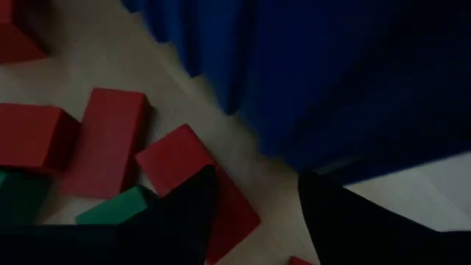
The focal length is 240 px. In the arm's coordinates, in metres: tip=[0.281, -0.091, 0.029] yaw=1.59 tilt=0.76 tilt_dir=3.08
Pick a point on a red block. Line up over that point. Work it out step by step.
Red block: pixel (185, 157)
Where the gripper would land: (250, 187)
Gap right in the image ≈ -0.036 m
Gap up in the image ≈ 0.008 m
Image right, in the arm's axes = (cos(yaw), sin(yaw)) = (cos(1.59), sin(1.59)) = (-0.019, 1.000)
Image up, in the arm's axes = (-sin(yaw), cos(yaw)) = (-1.000, -0.019)
Move = gap right × image right + gap up × image up = -0.036 × (-0.019, 1.000) + 0.008 × (-1.000, -0.019) = (-0.007, -0.036) m
Goal = tip + move = (0.281, -0.091) + (-0.007, -0.036) = (0.274, -0.127) m
Length of the move = √((-0.007)² + (-0.036)²) = 0.037 m
Lined up already (within 0.02 m)? 0.037 ≥ 0.02, so no
